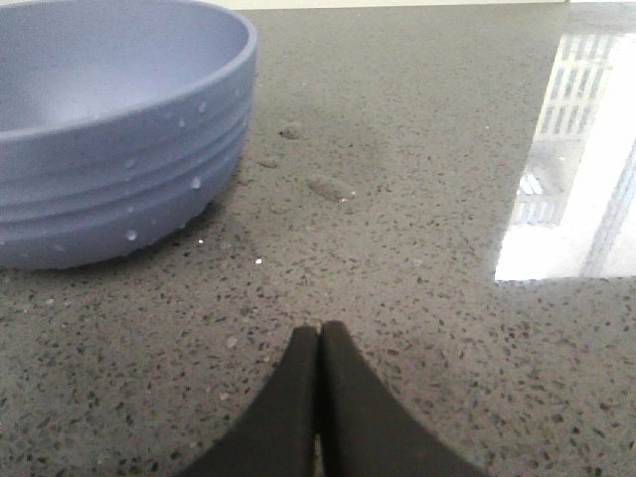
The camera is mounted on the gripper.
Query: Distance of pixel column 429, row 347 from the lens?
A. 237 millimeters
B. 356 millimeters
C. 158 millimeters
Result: C. 158 millimeters
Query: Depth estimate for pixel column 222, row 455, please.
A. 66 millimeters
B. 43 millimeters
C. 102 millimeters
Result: A. 66 millimeters
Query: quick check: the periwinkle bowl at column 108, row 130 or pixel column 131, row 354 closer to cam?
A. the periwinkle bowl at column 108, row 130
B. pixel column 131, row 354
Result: A. the periwinkle bowl at column 108, row 130
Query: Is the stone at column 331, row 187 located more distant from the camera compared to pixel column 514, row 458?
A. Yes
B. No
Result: A. Yes
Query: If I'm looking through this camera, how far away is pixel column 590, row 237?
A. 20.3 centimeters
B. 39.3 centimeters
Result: A. 20.3 centimeters
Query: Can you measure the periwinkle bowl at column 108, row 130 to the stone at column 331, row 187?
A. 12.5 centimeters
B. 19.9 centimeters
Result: A. 12.5 centimeters
